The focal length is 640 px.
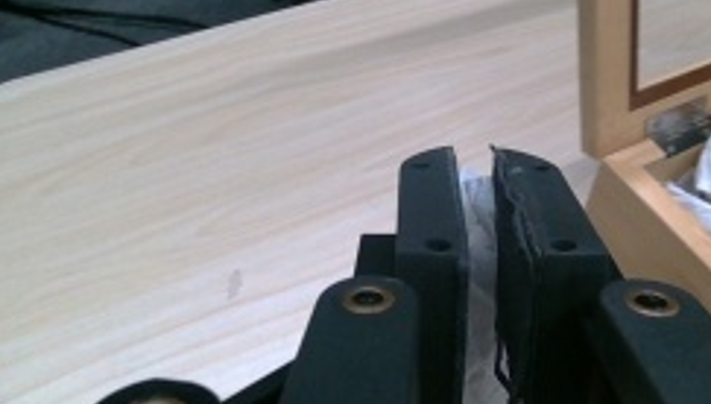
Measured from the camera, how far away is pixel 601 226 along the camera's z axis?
291mm

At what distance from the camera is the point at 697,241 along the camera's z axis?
0.787ft

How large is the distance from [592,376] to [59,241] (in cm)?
33.8

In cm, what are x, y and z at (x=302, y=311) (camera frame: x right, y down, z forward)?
(-2.5, 5.4, 31.9)

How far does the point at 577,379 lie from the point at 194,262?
0.937 feet

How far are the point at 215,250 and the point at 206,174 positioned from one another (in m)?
0.057

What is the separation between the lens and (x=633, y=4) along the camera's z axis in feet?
0.807

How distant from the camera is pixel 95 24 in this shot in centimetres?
167.0

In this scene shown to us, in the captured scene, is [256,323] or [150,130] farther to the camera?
[150,130]

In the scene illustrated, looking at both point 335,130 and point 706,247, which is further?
point 335,130

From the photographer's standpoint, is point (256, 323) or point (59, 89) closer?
point (256, 323)

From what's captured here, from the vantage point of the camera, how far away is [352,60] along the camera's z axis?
17.59 inches

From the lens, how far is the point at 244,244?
1.146 feet

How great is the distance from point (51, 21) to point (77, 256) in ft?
5.067

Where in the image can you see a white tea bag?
(478, 262)

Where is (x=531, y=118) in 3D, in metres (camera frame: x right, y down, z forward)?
(0.113, -0.054, 0.398)

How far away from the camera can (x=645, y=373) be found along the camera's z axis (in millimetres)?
60

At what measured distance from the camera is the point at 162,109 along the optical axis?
0.424m
